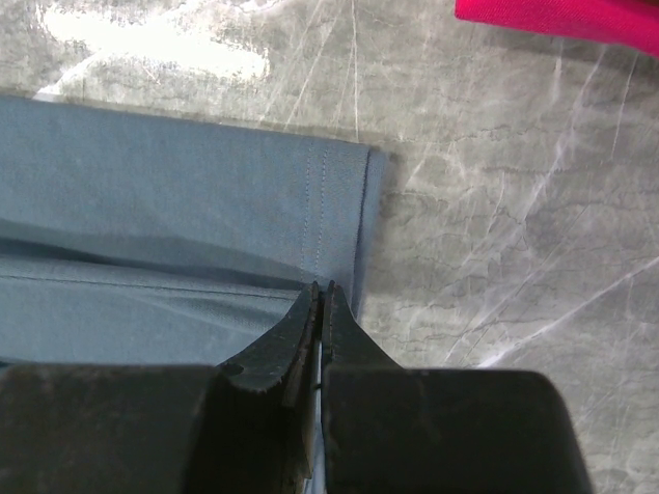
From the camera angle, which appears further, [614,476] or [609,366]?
[614,476]

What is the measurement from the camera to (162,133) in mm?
168

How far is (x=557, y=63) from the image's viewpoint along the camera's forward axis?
145mm

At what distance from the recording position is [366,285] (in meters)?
0.182

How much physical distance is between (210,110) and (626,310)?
0.196m

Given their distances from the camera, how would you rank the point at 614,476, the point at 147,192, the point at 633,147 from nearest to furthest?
the point at 633,147 → the point at 147,192 → the point at 614,476

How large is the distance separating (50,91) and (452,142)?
16.4cm

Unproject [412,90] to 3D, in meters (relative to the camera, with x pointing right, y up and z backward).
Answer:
(0.031, 0.059, -0.153)

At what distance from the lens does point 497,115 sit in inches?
6.01

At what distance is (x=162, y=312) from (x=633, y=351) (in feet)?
0.722

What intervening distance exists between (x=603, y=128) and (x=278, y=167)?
126 mm

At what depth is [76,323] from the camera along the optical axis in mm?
208

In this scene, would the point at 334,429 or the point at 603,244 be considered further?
the point at 603,244

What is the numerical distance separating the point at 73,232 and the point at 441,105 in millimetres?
172

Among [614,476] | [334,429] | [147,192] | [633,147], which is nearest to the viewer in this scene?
[334,429]

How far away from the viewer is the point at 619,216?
0.527 feet

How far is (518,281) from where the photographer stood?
0.572 feet

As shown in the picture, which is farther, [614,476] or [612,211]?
[614,476]

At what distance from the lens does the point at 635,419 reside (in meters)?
0.192

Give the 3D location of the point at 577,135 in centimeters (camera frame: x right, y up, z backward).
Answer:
(9.5, 4.3, -15.2)

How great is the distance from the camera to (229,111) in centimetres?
16.2

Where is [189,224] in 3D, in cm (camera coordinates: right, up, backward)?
(-6.2, 1.0, -18.1)

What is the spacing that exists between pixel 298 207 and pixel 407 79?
0.216ft
